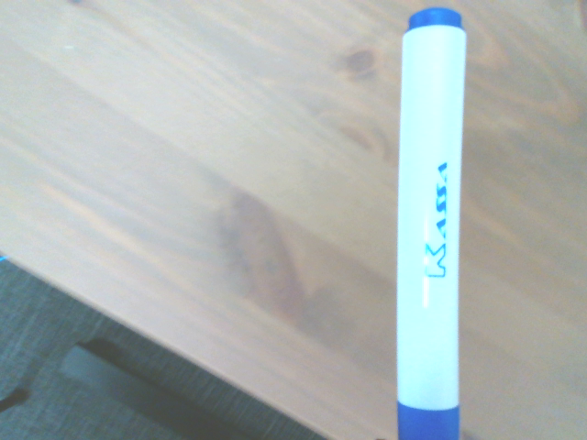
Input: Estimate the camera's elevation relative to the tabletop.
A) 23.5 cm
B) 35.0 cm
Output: A)
